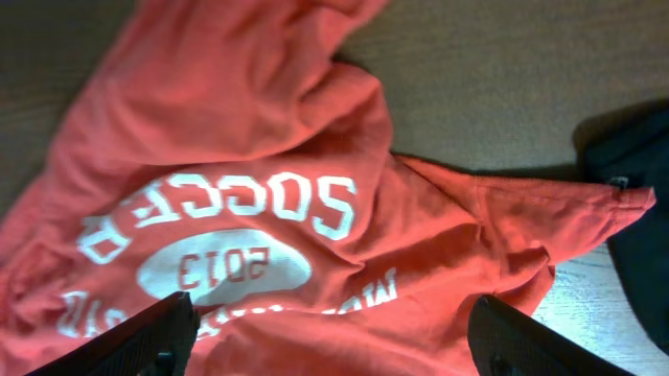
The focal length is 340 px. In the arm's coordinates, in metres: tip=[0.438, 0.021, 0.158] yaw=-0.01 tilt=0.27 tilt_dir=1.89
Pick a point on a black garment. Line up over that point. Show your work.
Black garment: at (646, 266)
Where the gripper would land: (351, 199)
Error right in the image ≈ 0.212 m
Error up in the image ≈ -0.048 m
Image right, in the arm's axes = (cos(yaw), sin(yaw)) = (cos(-0.01), sin(-0.01)) = (1.000, -0.010)
Image up, in the arm's axes = (-sin(yaw), cos(yaw)) = (0.010, 1.000)
Move = error right * image right + error up * image up = 0.212 * (1.000, -0.010) + (-0.048) * (0.010, 1.000) = (0.212, -0.050) m
Target = tip + move = (0.438, 0.021) + (0.212, -0.050) = (0.650, -0.029) m
Distance to move = sqrt(0.212^2 + (-0.050)^2) = 0.218 m
Lined up before the move (within 0.02 m)? 0.218 >= 0.02, so no
